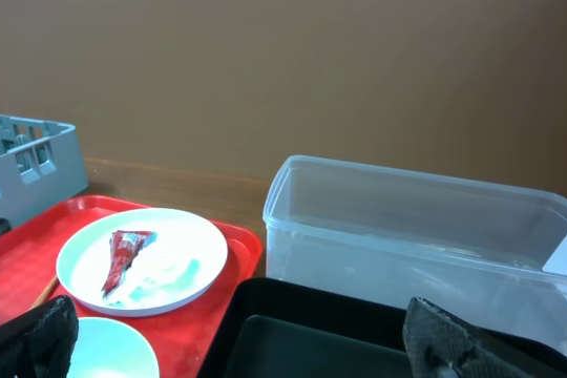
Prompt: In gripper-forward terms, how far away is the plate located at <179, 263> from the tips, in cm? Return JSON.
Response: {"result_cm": 24.9}

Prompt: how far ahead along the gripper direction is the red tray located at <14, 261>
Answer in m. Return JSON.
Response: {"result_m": 0.240}

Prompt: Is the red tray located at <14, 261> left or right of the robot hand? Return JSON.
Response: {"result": "left"}

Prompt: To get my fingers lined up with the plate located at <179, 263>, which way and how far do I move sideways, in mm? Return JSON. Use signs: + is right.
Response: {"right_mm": -72}

